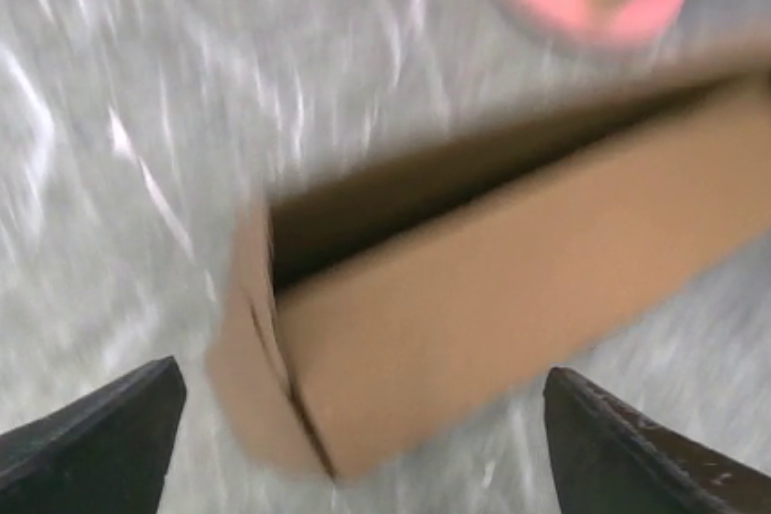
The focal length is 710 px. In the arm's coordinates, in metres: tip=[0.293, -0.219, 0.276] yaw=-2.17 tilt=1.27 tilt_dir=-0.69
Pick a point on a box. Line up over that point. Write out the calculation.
Box: at (400, 290)
Spot straight below the gripper: (297, 442)
Gap right in the picture: about 0.030 m
Gap up in the picture: about 0.050 m
Picture right, in the arm's axes = (cos(yaw), sin(yaw)) = (cos(-2.17), sin(-2.17)) = (-0.564, -0.826)
Picture up, in the arm's axes = (-sin(yaw), cos(yaw)) = (0.826, -0.564)
Move = gap right * picture right + gap up * picture up = 0.030 * (-0.564, -0.826) + 0.050 * (0.826, -0.564) = (0.024, -0.053) m
Goal = tip + move = (0.293, -0.219) + (0.024, -0.053) = (0.317, -0.272) m
Distance to move = sqrt(0.024^2 + (-0.053)^2) = 0.058 m
Lined up before moving (within 0.02 m)? 0.058 >= 0.02, so no
